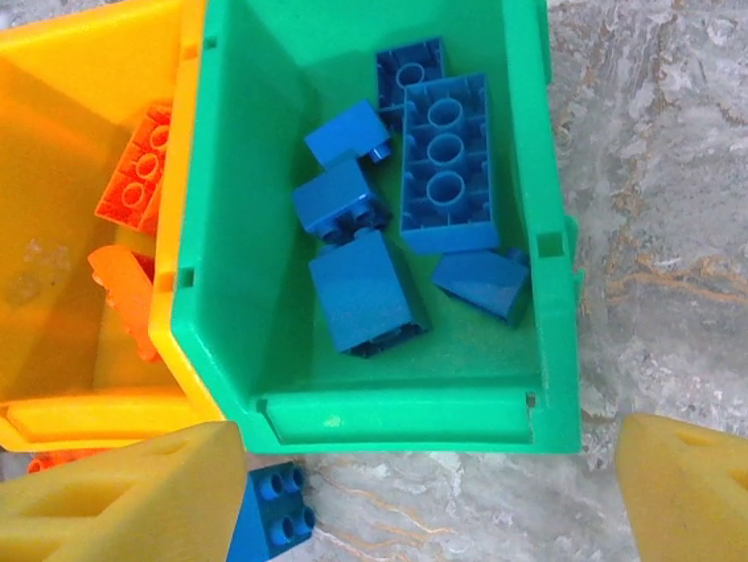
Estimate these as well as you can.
If the image were flipped top to bottom before planning, on which side, left or right, would the yellow-orange bin near (83,74) appear? Left
Someone sees this photo reflected in a mirror. Which half, right or left, should they look at to find the part of the yellow-orange bin near (83,74)? Right
